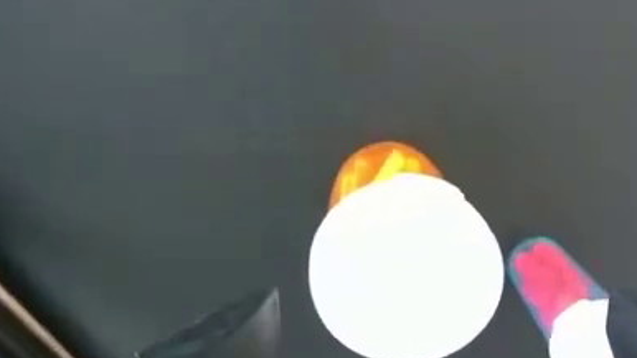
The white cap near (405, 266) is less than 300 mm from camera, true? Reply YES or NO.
YES
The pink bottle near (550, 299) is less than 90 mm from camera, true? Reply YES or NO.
NO
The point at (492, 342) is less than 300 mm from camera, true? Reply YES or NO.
YES
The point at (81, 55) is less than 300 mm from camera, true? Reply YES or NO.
YES
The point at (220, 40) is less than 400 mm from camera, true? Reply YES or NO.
YES
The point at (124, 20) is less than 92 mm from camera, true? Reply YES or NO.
NO
